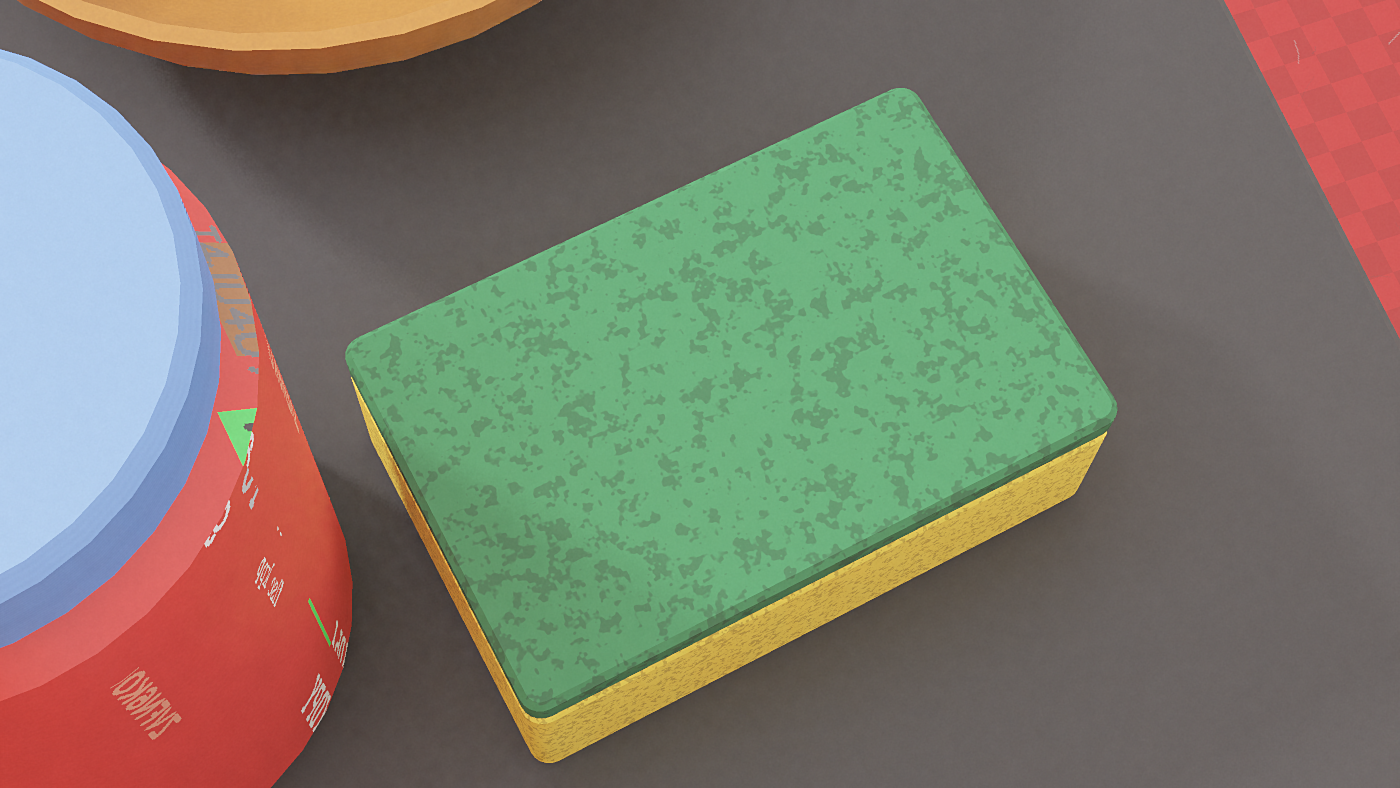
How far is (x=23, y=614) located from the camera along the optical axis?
9.02 inches

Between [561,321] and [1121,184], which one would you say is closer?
[561,321]

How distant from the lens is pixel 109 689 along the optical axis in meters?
0.251

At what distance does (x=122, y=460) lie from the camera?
22.8cm

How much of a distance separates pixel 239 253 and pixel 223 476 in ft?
0.397

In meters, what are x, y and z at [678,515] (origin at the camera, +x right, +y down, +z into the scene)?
(-0.003, 0.017, 0.310)

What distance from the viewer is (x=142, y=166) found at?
24.1 cm

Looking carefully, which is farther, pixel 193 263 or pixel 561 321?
pixel 561 321

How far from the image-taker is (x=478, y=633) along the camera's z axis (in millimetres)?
318

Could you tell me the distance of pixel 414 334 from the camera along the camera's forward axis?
0.320 metres

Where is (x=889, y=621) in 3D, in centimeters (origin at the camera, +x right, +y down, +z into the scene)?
(2.9, 3.5, 34.0)

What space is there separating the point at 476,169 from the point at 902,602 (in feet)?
0.331

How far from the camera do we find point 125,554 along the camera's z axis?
9.28 inches

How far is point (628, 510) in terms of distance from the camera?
31.1 centimetres

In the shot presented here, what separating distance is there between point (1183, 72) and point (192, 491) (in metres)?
0.203

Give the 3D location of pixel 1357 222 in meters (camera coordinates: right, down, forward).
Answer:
(0.380, -0.099, 1.283)

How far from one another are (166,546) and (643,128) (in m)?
0.151

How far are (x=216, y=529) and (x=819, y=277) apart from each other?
0.362ft

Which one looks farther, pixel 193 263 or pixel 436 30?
pixel 436 30

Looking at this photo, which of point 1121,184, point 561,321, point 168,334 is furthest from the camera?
point 1121,184

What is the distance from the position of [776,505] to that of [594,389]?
31 millimetres

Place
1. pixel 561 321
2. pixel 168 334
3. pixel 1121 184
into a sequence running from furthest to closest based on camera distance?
pixel 1121 184
pixel 561 321
pixel 168 334

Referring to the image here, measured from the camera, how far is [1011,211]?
0.368 m
